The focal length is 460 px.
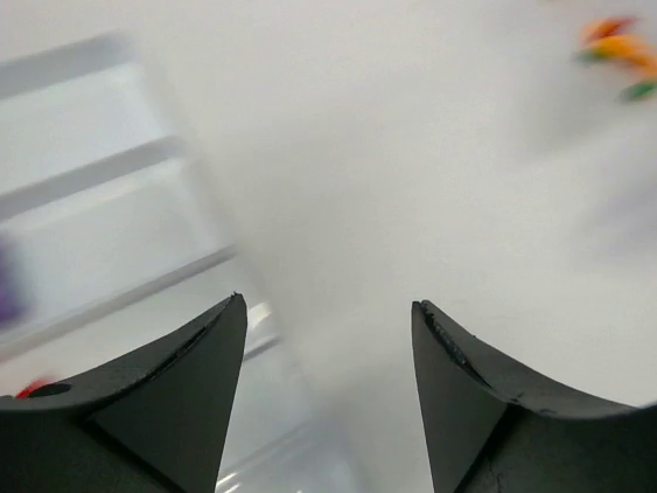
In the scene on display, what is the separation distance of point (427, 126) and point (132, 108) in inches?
10.86

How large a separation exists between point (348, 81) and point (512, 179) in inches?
7.62

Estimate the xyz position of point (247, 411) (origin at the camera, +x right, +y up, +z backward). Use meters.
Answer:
(-0.062, -0.127, -0.351)

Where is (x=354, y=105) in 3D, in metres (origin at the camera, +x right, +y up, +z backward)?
(0.025, 0.137, -0.448)

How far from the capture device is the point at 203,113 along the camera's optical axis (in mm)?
417

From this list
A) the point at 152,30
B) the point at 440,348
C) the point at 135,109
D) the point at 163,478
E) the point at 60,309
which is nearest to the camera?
the point at 163,478

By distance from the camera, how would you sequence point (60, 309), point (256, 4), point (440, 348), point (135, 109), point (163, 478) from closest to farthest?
point (163, 478), point (440, 348), point (60, 309), point (135, 109), point (256, 4)

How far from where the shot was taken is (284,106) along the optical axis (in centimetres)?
43.4

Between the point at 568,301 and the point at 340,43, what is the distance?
1.125 feet

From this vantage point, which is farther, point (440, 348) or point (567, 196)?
point (567, 196)

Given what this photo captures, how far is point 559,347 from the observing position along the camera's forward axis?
0.418 meters

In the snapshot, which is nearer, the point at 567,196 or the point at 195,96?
the point at 195,96

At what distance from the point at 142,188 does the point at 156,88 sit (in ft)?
0.319

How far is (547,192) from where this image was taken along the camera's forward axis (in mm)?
463

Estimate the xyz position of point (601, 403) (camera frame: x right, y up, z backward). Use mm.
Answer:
(44, -25, -71)

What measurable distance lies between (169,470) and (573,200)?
1.581ft

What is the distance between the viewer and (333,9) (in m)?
0.475

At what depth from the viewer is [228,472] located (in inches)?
13.26

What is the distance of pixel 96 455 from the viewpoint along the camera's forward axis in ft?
0.216

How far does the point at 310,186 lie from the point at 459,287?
165 mm

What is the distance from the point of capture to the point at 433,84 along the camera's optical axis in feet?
1.552

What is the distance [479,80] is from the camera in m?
0.486
